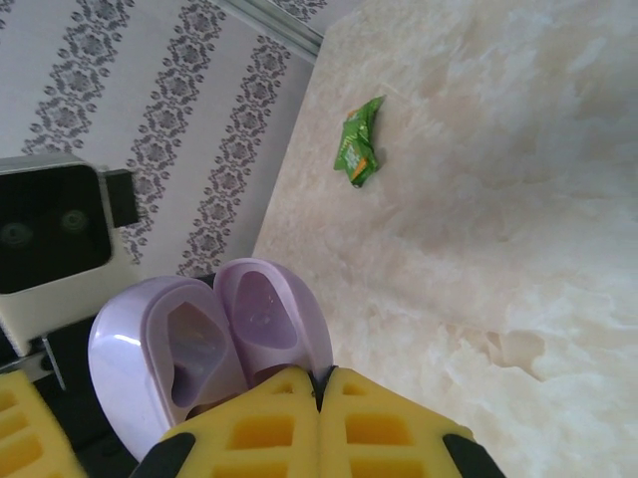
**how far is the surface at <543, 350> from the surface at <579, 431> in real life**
4.5 cm

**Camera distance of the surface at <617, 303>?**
20.8 cm

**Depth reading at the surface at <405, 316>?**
33.8 cm

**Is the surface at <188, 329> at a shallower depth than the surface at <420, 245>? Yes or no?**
Yes

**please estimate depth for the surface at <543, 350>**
23.3 cm

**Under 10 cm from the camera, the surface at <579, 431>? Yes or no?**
No

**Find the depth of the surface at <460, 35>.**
38.6 cm

